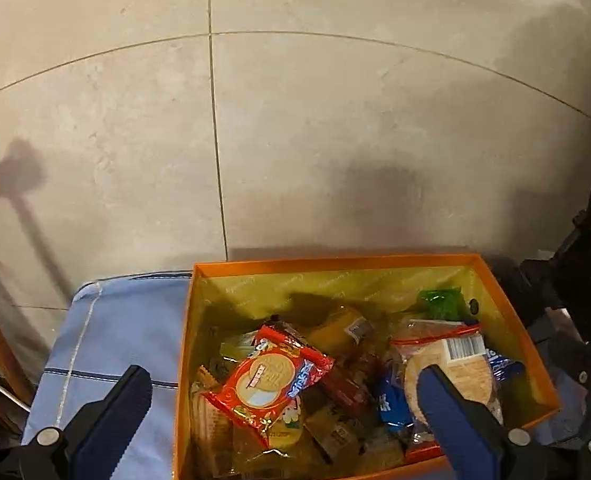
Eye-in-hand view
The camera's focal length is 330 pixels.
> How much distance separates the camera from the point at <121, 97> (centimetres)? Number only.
26.1
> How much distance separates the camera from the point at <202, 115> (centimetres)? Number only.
27.8
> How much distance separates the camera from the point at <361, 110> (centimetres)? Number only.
27.7
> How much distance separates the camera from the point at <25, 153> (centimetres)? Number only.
28.1
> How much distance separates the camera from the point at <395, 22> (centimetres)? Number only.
22.7
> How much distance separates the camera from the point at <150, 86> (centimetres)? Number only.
25.7
